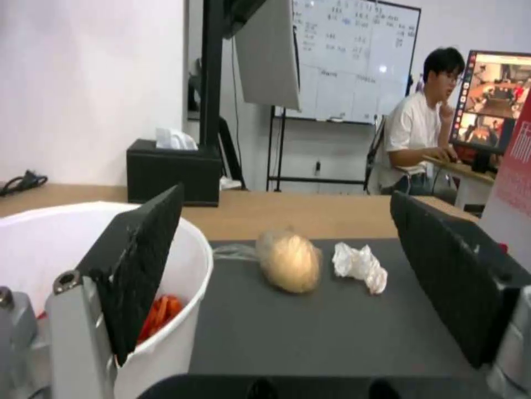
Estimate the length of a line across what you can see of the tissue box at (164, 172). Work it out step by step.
Physical size ≈ 20.0 cm
Endpoints: (127, 170), (220, 175)
Size in the image = sqrt((220 - 127)^2 + (175 - 170)^2) = 93 px
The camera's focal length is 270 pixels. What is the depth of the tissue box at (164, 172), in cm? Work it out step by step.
Depth = focal length * physical size / size in the image = 270 * 20.0 / 93 = 58.1 cm
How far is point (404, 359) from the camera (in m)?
0.29
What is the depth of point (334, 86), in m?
2.97
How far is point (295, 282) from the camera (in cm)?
37.4
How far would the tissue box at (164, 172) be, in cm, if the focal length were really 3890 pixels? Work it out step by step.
Depth = focal length * physical size / size in the image = 3890 * 20.0 / 93 = 836.6 cm
